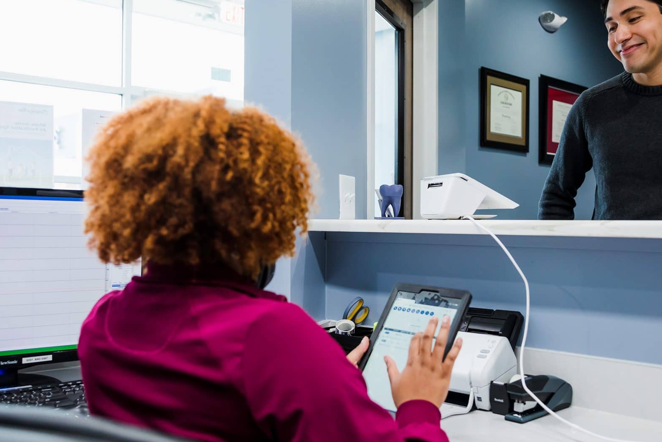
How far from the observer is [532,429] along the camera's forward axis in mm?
1062

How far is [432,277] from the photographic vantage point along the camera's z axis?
1.49 meters

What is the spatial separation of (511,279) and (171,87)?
15.7 feet

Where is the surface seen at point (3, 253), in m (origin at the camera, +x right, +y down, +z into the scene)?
(-0.65, 0.06, 1.20)

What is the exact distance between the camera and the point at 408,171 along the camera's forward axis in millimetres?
3020

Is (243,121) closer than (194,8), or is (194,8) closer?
(243,121)

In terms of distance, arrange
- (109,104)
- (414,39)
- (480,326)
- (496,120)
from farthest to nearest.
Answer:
(109,104)
(496,120)
(414,39)
(480,326)

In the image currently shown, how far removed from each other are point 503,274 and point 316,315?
0.53 m

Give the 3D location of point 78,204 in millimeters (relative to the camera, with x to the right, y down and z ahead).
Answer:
(-530, -33, 1286)

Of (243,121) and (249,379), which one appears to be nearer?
(249,379)

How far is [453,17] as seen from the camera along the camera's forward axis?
330 cm

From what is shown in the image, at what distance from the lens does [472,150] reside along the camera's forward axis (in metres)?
3.60

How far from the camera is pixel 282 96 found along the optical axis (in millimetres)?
1580

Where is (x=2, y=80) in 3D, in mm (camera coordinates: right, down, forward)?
(-2455, -1045, 4613)

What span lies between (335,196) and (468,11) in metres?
2.32

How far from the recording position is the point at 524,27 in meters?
4.06

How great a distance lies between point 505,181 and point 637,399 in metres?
2.82

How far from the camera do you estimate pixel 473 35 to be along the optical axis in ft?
11.9

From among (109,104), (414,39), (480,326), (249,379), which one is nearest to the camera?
(249,379)

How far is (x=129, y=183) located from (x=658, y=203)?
1.34m

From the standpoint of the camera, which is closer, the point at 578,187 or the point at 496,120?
the point at 578,187

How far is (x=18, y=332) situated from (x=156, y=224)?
0.72 metres

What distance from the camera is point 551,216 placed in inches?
69.4
